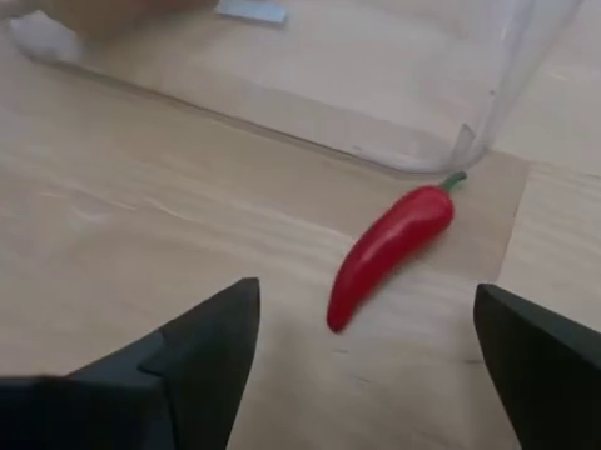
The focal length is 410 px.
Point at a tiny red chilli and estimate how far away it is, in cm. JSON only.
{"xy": [420, 216], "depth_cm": 12.5}
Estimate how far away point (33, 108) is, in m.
0.179
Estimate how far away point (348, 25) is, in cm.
17.5
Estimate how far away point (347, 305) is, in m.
0.124
